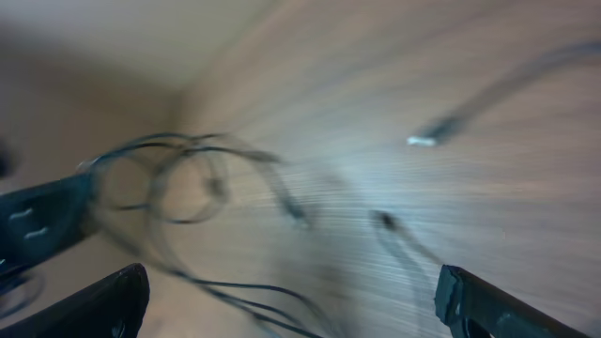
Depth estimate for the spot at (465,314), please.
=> 8.2 cm.
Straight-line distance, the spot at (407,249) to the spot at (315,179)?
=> 12.8 cm.
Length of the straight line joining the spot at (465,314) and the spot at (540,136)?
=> 16.2 cm.
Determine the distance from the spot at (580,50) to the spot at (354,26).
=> 21.3 cm.
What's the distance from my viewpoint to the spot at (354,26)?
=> 34.5 cm.
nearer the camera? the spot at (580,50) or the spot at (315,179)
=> The spot at (580,50).
